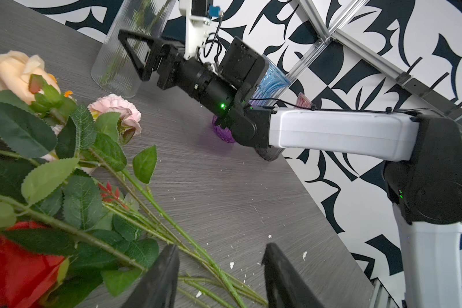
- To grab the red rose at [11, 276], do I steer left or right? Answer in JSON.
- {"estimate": "left"}
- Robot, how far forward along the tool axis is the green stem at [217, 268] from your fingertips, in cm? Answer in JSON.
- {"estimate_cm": 9.2}
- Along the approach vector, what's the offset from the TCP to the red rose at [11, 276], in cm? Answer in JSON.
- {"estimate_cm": 1.3}
